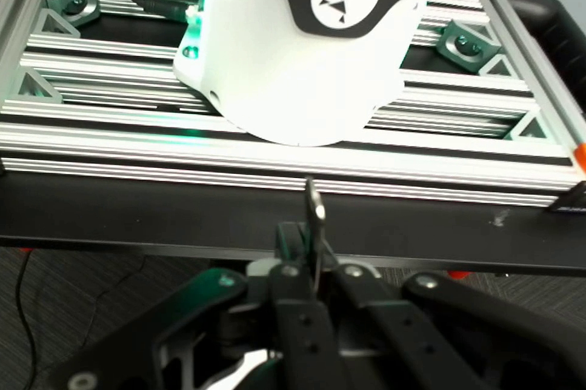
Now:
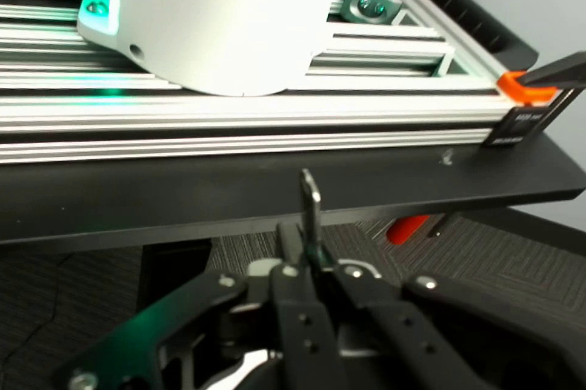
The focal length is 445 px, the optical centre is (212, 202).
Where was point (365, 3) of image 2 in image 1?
[463, 40]
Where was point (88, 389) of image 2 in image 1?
on the gripper
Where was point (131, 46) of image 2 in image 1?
[210, 91]
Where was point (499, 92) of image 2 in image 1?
[573, 162]
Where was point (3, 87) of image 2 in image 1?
[108, 121]
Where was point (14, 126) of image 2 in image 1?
[111, 154]
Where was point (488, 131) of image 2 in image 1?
[554, 198]
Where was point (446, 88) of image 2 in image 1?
[513, 152]
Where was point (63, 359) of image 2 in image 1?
[145, 306]
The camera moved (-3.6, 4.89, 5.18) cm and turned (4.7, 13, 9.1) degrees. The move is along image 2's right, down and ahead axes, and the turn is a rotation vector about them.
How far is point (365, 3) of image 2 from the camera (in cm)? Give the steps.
Match in image 1: (463, 40)
Lens distortion: small
Without the rotation = (463, 40) rotated by (-4.7, -13, -9.1) degrees = (317, 66)
Parallax in y = 66 − 3 = 63 px
Pixels from centre = 66 − 202 = -136 px
Depth = (focal length × move down − pixels from centre × move ahead) / parallax = (445 × 4.89 − (-136) × 5.18) / 63 = (2176.05 − (-704.48)) / 63 = 2880.53 / 63 = 45.7 cm
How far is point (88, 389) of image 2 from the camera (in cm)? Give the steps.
Match in image 1: it moves with the camera, so can't triangulate
Estimated depth ≈ 8.3 cm
